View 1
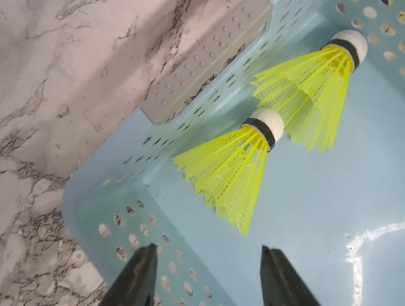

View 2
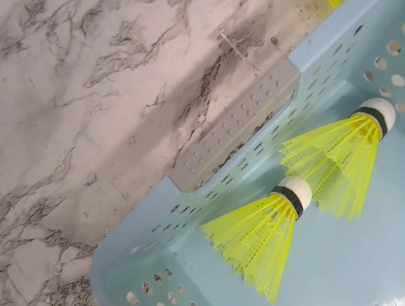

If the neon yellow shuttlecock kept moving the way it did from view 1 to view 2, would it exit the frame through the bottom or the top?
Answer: the bottom
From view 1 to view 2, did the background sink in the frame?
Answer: yes
